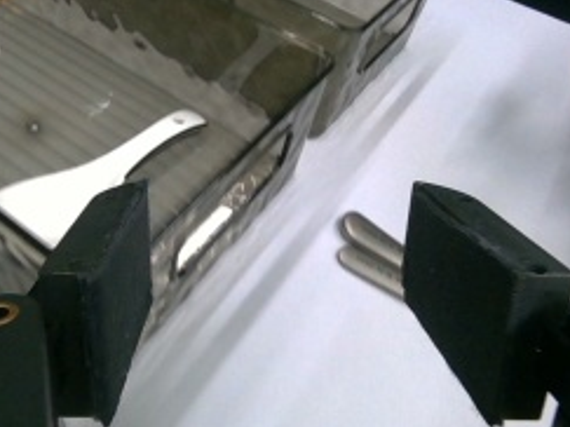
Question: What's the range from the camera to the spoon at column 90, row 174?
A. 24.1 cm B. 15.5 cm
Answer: A.

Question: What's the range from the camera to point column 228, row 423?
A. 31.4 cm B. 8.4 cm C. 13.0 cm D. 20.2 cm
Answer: D.

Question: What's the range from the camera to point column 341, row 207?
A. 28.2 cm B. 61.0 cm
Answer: A.

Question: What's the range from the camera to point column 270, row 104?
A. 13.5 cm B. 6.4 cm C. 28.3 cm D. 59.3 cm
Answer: C.

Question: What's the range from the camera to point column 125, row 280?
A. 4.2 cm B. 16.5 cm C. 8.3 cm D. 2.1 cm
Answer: C.

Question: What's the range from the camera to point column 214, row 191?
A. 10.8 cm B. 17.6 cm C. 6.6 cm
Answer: B.

